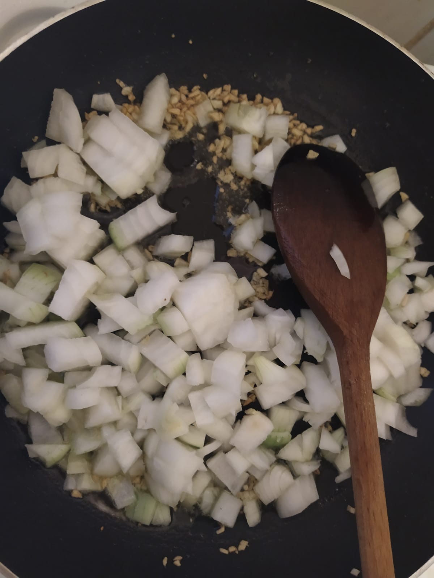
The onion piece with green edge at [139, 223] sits 12.1 in from the camera.
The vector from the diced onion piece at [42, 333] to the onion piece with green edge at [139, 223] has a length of 2.9 in.
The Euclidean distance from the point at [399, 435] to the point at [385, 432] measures 0.5 in.
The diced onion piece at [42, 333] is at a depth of 11.5 in.
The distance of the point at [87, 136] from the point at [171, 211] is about 2.3 in.
